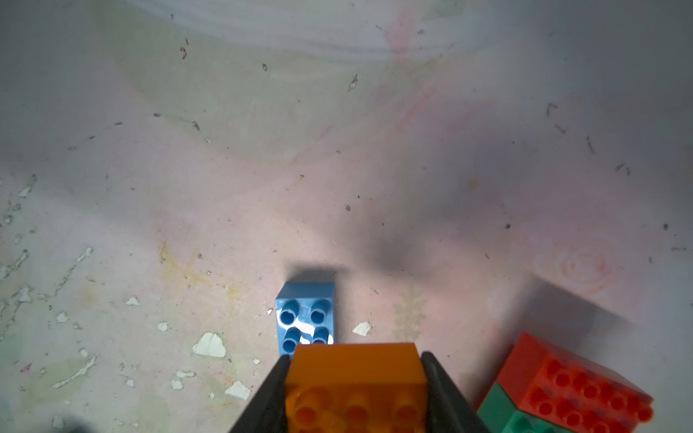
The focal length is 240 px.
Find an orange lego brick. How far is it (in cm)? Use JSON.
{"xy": [357, 388], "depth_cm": 7.1}
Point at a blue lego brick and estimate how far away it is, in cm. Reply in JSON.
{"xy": [304, 302], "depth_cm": 13.2}
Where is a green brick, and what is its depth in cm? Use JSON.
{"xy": [504, 418], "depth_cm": 12.7}
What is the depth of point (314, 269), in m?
0.150
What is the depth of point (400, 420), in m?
0.071
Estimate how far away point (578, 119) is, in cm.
13.3
